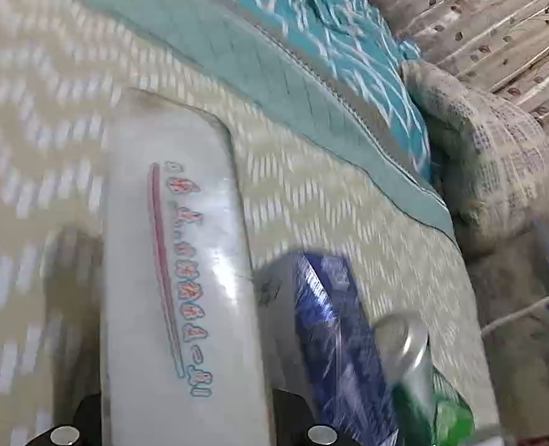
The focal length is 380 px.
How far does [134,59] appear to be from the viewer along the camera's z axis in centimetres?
20.7

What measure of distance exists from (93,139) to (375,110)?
1.432 ft

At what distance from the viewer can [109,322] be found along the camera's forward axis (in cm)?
7.2

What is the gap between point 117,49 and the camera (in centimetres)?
20.0

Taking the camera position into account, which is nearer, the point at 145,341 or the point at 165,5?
the point at 145,341

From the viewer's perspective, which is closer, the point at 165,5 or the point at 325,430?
the point at 325,430

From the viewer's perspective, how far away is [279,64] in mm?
344

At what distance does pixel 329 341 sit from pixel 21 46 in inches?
7.57

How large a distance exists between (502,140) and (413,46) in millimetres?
794

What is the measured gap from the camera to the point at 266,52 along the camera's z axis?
33.3 centimetres

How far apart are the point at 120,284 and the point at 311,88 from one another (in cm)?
34.5

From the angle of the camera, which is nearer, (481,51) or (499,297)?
(499,297)

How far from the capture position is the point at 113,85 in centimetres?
18.2

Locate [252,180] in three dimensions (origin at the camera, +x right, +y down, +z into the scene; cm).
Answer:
(-1.3, -2.6, 23.2)

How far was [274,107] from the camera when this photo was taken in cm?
32.3

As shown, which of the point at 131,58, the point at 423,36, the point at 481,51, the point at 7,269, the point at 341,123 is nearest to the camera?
the point at 7,269

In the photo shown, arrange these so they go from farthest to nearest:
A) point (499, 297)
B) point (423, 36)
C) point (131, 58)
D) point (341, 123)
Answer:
point (423, 36) → point (499, 297) → point (341, 123) → point (131, 58)

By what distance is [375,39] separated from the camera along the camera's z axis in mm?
905

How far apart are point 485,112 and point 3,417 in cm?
91.2

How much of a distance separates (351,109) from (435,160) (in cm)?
46.5

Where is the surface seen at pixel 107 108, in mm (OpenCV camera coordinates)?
(-80, -60, 170)

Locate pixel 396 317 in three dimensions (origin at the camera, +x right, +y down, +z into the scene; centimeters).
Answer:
(6.6, 4.7, 18.9)

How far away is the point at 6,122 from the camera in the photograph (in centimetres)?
12.1
